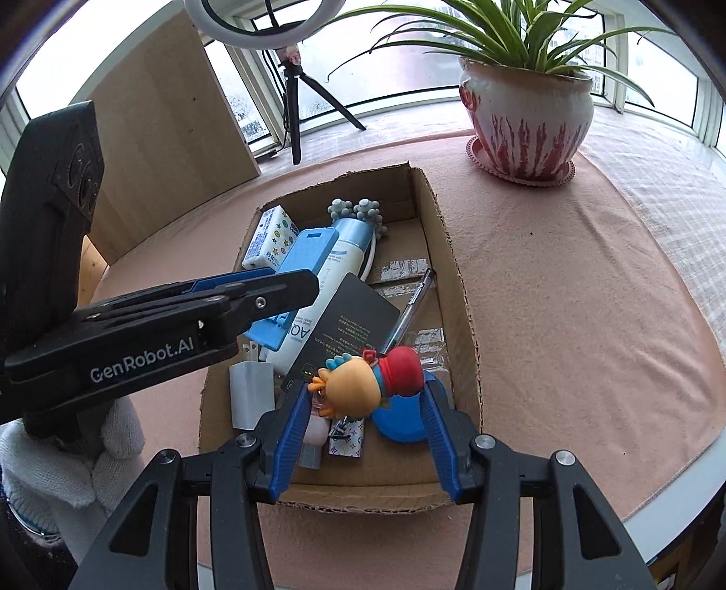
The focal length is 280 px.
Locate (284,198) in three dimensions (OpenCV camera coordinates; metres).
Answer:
(-0.081, -0.118, 0.259)

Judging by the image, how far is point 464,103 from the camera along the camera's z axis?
229 mm

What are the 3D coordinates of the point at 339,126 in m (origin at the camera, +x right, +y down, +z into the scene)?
(-0.052, -0.392, 0.487)

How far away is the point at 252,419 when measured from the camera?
163 mm

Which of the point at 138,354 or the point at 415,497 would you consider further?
the point at 415,497

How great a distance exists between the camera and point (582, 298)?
188mm

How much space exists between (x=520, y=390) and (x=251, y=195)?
0.460m

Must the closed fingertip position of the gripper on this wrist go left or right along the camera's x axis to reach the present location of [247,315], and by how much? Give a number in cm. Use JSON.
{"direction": "left", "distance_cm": 4.4}

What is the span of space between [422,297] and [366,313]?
4.5cm

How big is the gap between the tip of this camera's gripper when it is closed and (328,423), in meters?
0.066

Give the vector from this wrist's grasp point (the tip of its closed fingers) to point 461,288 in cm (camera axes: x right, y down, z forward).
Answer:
(5.4, -5.1, 2.4)

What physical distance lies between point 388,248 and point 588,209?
0.246 metres

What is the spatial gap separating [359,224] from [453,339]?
0.415 feet

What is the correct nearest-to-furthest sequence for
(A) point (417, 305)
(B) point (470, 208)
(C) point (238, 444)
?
(C) point (238, 444)
(A) point (417, 305)
(B) point (470, 208)

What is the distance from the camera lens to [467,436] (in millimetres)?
79

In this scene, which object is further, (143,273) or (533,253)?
(143,273)

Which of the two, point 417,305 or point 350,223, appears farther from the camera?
point 350,223

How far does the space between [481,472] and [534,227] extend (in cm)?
25.9

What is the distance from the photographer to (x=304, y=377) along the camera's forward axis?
181 mm

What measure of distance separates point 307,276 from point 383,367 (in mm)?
59

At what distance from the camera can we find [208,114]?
0.343m

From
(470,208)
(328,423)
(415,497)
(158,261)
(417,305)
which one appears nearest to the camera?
(415,497)

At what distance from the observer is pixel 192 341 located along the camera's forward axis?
0.065 metres

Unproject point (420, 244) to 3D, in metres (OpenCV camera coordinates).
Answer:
(0.053, -0.066, 0.253)

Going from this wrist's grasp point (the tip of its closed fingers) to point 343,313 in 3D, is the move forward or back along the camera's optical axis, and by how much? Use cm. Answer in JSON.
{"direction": "forward", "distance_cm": 7.1}

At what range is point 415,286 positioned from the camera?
23.2 centimetres

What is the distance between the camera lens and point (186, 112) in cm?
32.8
